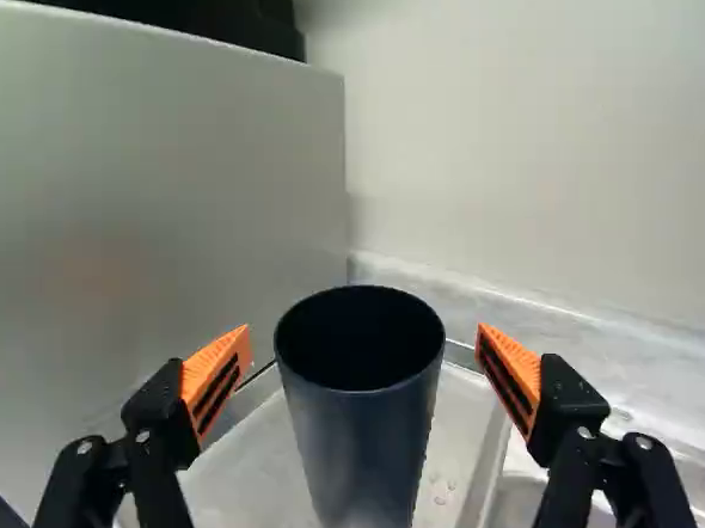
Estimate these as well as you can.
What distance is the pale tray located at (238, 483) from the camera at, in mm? 235 mm from the camera.
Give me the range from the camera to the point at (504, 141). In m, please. Estimated at 0.301 m.
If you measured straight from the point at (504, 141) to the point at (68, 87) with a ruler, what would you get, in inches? It comes to 13.7 in.
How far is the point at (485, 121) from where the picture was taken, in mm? Close to 306 mm.
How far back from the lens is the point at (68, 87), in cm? The point at (68, 87) sits about 14.5 cm away.
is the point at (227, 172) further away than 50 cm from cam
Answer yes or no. No.
